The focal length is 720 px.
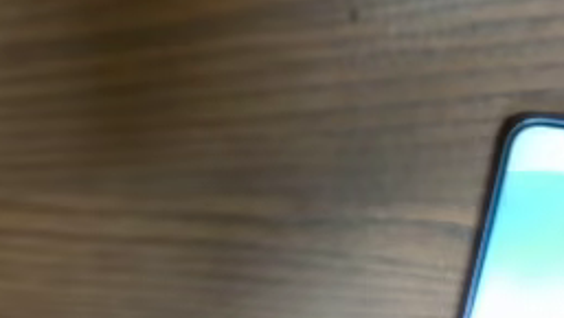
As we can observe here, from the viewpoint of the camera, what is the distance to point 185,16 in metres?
0.209

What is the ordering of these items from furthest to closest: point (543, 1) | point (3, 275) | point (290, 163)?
point (3, 275), point (290, 163), point (543, 1)

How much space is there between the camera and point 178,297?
0.241 meters

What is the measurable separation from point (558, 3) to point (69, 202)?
161mm

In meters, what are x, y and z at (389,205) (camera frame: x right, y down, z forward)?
(0.034, 0.015, 0.225)

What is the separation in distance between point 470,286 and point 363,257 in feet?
0.123

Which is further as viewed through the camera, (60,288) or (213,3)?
(60,288)

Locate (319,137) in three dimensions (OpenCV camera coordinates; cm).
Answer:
(1.2, -0.7, 21.9)

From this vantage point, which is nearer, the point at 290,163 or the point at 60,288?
the point at 290,163

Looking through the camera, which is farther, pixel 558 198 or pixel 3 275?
pixel 3 275

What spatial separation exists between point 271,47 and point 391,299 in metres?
0.093

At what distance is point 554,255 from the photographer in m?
0.218

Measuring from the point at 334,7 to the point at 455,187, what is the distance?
0.220 feet

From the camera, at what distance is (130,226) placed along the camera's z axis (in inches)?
9.20

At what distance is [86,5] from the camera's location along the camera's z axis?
0.690 ft

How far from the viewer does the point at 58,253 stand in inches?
9.40

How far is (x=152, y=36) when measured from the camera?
21.2cm

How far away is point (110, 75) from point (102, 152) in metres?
0.025

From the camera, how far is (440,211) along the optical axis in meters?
0.224

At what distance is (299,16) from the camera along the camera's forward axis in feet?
0.679

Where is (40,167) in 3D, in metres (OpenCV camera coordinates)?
(-0.075, 0.003, 0.229)

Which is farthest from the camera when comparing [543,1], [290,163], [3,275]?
[3,275]

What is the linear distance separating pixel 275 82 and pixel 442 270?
83 millimetres
